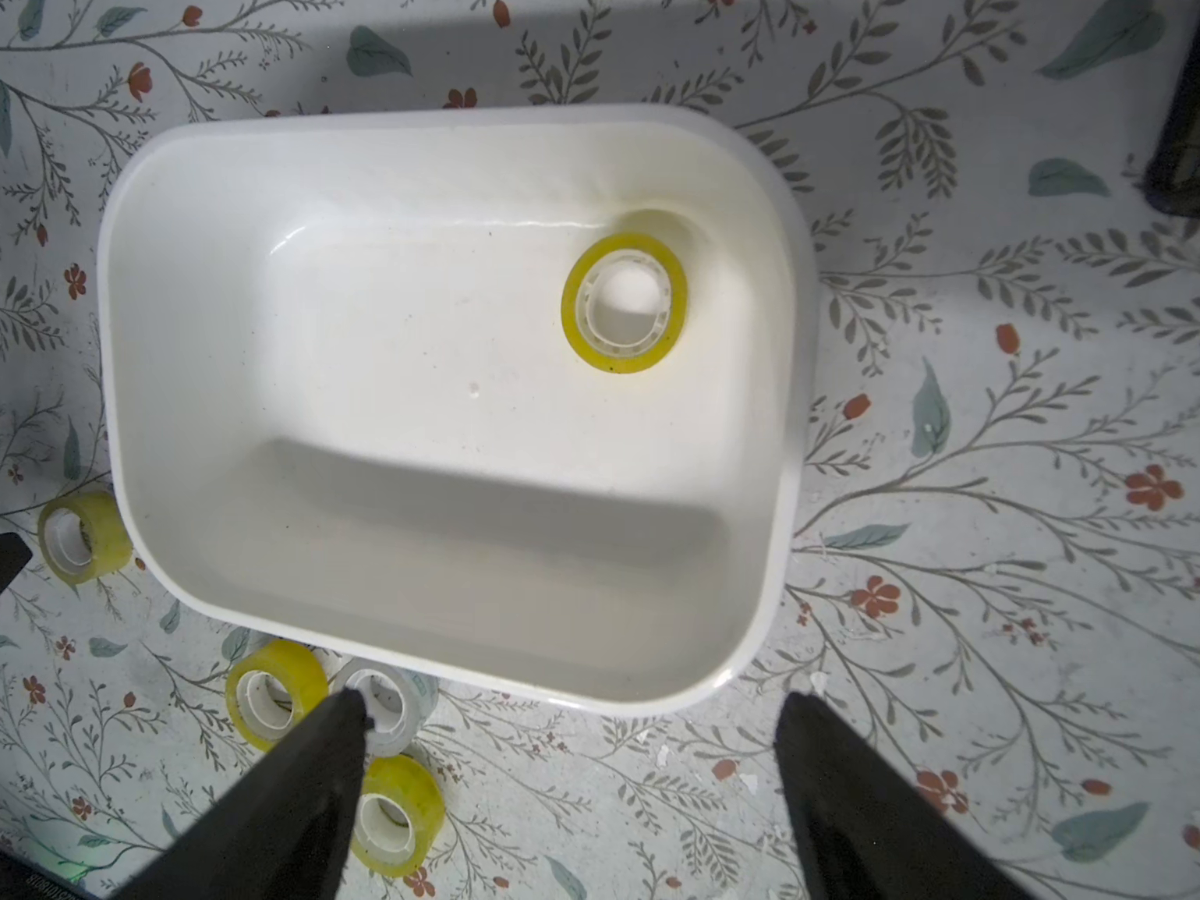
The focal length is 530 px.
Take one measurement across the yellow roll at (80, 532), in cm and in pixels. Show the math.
Actual size ≈ 4.3 cm
Edge pixels: (68, 496), (96, 577)
Size in the image = √((96 − 68)² + (577 − 496)²) = 86 px
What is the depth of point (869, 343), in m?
0.19
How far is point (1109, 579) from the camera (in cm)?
18.0
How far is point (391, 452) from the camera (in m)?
0.24
